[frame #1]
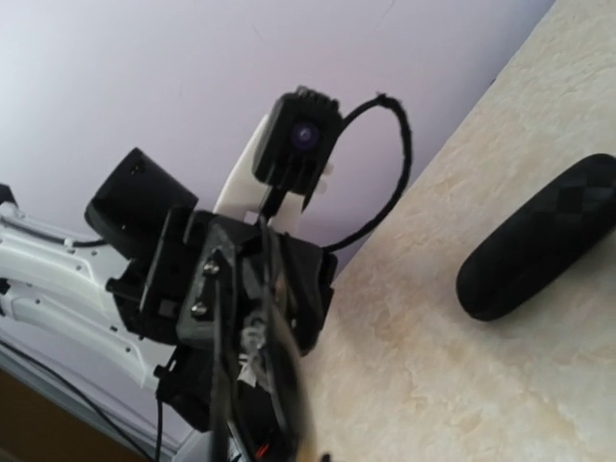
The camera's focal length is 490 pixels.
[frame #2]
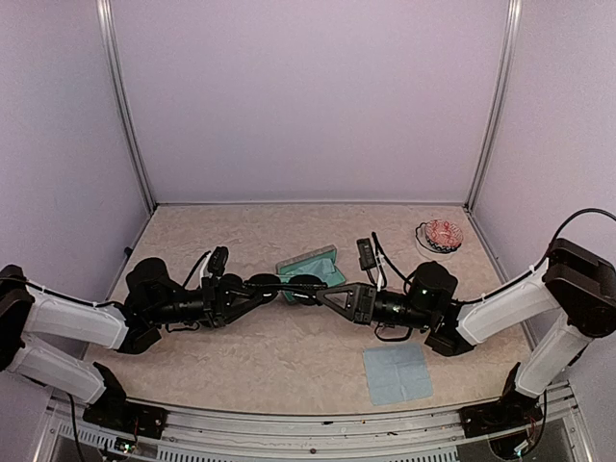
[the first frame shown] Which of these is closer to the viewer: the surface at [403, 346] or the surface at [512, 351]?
The surface at [512, 351]

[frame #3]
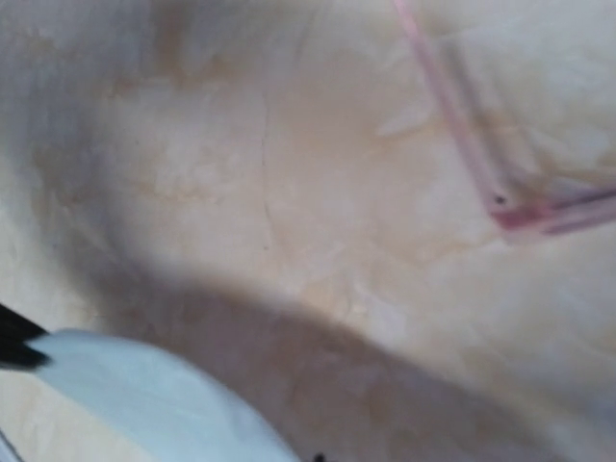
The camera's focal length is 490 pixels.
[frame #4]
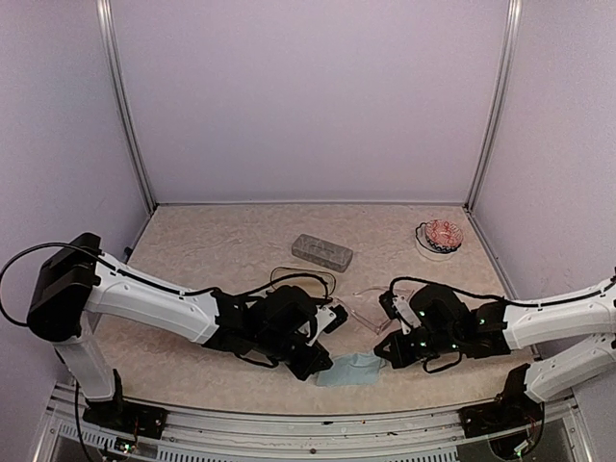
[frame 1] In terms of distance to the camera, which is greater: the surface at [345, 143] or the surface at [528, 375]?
The surface at [345, 143]

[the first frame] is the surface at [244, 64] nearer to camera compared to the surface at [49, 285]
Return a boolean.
False

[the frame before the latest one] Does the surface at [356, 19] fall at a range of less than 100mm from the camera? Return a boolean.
False

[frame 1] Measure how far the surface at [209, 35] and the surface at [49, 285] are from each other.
About 406mm

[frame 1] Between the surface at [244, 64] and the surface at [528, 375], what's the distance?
About 534mm

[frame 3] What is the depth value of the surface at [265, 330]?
About 163mm

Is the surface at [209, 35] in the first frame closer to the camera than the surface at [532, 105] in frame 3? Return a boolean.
False

